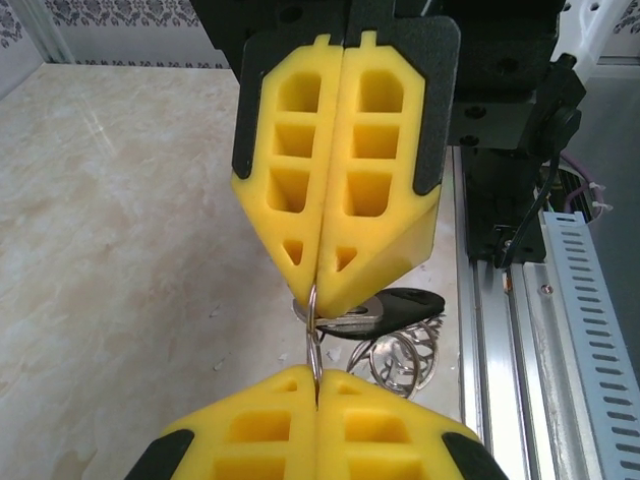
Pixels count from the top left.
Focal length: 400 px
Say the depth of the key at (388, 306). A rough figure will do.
~12 cm
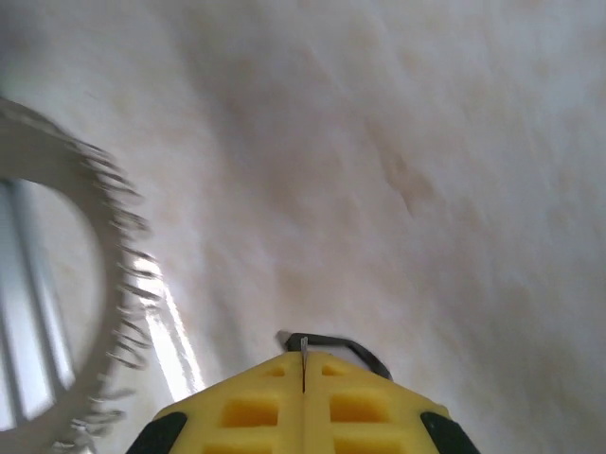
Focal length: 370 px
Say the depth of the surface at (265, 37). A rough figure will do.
~33 cm
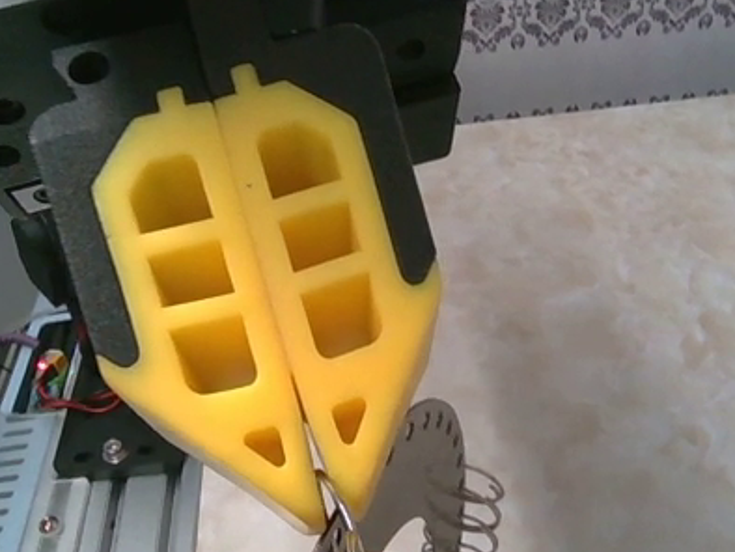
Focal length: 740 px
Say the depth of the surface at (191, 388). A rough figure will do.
~10 cm
